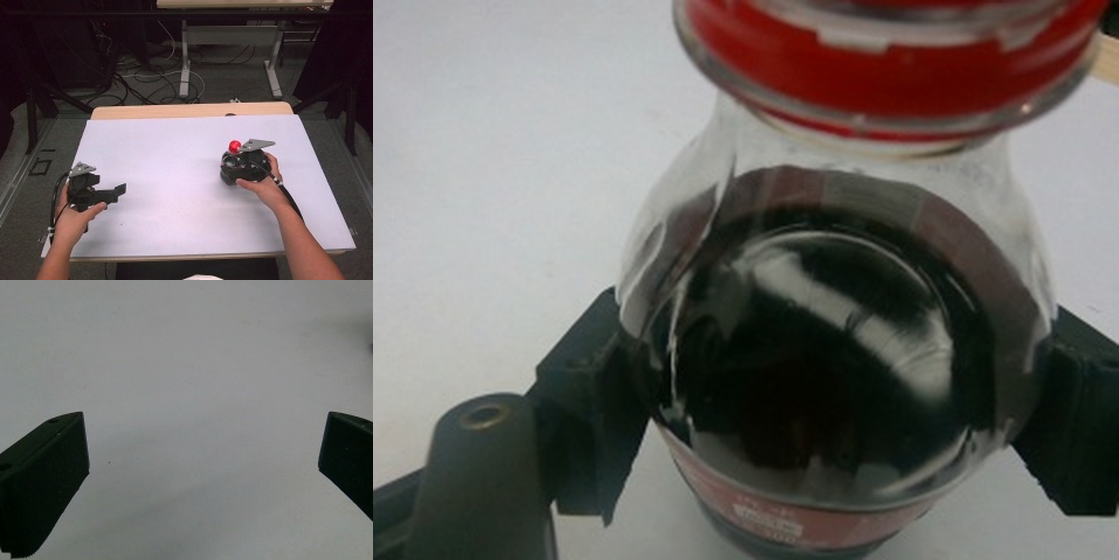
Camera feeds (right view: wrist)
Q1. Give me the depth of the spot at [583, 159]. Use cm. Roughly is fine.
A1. ~25 centimeters

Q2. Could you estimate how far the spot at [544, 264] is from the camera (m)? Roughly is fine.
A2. ~0.22 meters

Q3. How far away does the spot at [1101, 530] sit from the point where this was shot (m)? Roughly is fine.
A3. ~0.15 meters

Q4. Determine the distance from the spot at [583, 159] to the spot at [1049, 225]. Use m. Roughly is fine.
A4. ~0.22 meters

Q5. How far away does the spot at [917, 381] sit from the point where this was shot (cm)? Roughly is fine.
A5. ~6 centimeters

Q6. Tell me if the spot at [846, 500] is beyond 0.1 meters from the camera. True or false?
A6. false

